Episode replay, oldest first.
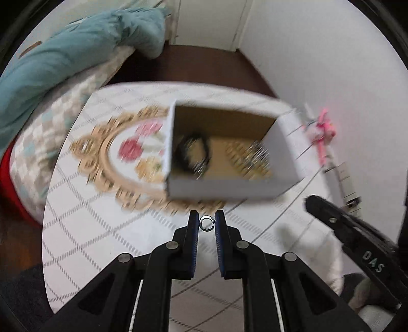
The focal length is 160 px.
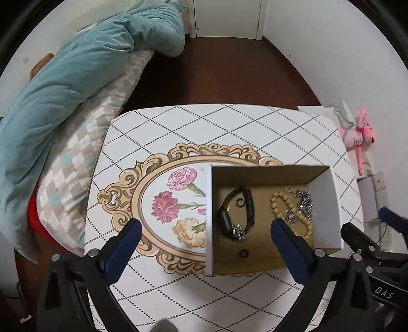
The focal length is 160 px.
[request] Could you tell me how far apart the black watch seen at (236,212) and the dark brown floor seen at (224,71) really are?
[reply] 1205 mm
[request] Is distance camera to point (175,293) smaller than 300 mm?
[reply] Yes
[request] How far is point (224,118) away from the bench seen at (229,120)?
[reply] 12 mm
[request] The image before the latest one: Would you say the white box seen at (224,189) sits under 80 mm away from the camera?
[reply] No
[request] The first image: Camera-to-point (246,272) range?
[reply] 61 mm
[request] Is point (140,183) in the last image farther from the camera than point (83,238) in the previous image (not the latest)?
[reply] Yes
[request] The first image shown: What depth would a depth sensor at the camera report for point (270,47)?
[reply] 1027 mm
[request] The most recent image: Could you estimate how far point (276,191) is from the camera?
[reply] 229 mm
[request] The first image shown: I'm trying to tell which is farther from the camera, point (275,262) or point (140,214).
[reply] Point (140,214)
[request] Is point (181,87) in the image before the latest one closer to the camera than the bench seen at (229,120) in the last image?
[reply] No
